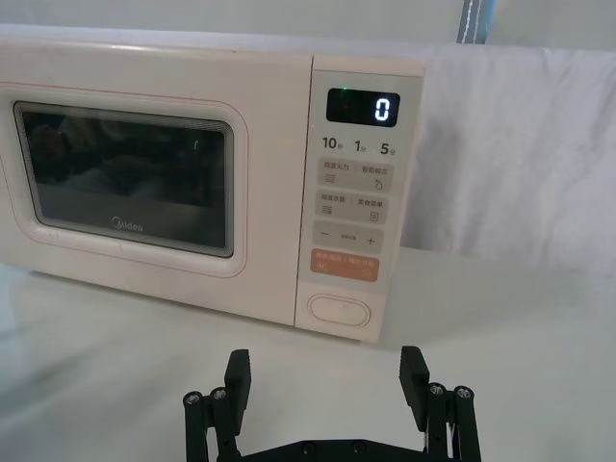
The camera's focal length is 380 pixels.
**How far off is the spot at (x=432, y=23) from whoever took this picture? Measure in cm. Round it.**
64 cm

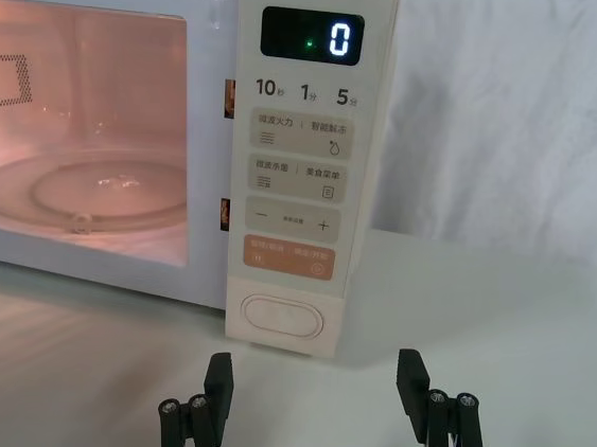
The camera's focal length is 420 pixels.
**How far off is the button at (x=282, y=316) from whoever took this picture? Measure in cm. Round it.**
29 cm

